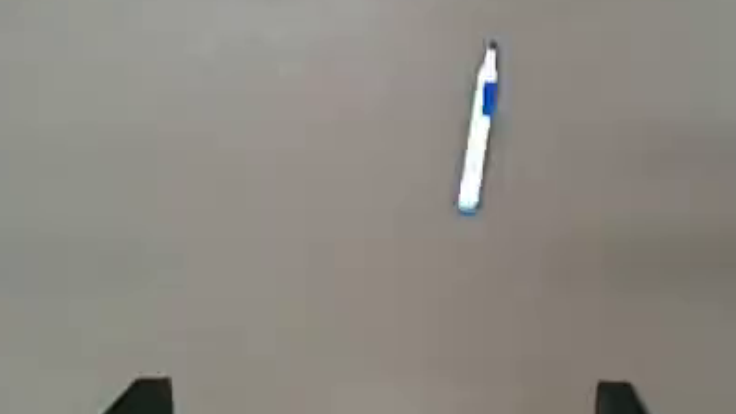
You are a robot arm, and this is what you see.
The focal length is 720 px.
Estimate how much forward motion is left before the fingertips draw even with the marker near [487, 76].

About 42 cm

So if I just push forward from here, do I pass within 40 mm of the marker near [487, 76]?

No

